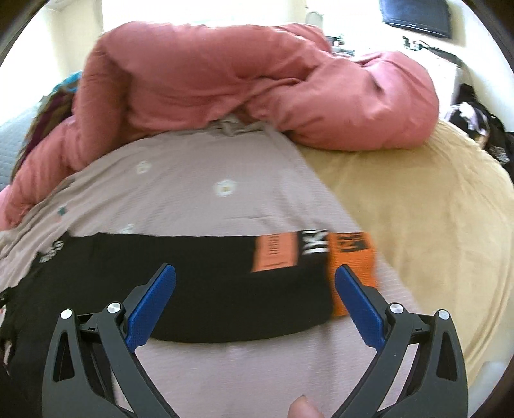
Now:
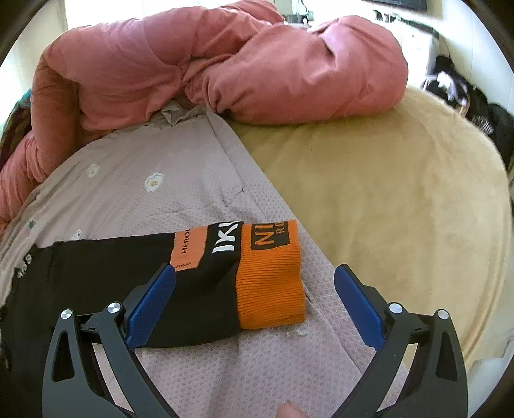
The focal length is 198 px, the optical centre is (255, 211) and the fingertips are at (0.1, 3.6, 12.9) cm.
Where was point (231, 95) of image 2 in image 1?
[301, 118]
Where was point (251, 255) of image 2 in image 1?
[338, 257]
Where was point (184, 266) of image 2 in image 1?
[277, 264]
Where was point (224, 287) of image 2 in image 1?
[319, 281]
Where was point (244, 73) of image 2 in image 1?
[315, 100]
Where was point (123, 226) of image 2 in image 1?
[193, 225]
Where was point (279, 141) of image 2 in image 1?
[339, 165]
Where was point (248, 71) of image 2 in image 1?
[320, 100]
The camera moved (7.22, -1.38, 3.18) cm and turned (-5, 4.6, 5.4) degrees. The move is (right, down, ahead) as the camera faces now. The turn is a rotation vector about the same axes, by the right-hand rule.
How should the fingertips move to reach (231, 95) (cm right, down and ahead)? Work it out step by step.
In image 1: (301, 118)
Lens distortion: too large to triangulate
Estimated depth ≈ 26.1 cm
Right of the camera ≈ -3.7 cm
Down from the camera ≈ -17.5 cm
Offset = (right, down, depth) − fingertips = (-3.7, -17.5, 26.1) − (0.1, 3.6, 12.9) = (-3.8, -21.1, 13.2) cm
Between the fingers? no
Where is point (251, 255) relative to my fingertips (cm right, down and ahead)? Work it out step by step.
In image 1: (338, 257)
Lens distortion: too large to triangulate
Estimated depth ≈ 14.6 cm
Right of the camera = (x − centre x) × depth / focal length = (251 − 255) × 14.6 / 198 = -0.3 cm
Down from the camera = (y − centre y) × depth / focal length = (255 − 211) × 14.6 / 198 = 3.2 cm
Offset = (right, down, depth) − fingertips = (-0.3, 3.2, 14.6) − (0.1, 3.6, 12.9) = (-0.4, -0.4, 1.7) cm
Between the fingers? no
